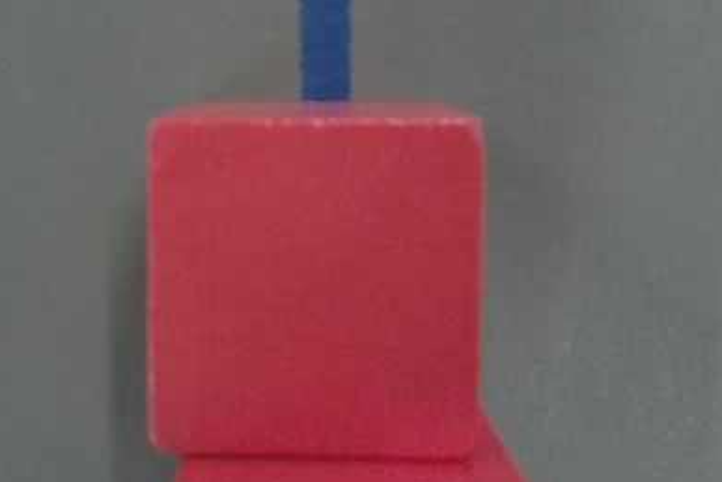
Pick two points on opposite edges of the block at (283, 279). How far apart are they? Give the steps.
Actual size ≈ 4.8 cm
Endpoints: (149, 277), (480, 282)
Apparent size = √((480 − 149)² + (282 − 277)²) = 331 px
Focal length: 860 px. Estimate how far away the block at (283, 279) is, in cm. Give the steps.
Distance = focal length × actual size ÷ apparent size = 860 × 4.8 ÷ 331 = 12.5 cm
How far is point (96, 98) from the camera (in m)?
0.175
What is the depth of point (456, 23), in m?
0.170
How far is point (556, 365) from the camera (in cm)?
17.6
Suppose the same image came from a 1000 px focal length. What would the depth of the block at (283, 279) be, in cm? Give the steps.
Distance = focal length × actual size ÷ apparent size = 1000 × 4.8 ÷ 331 = 14.5 cm
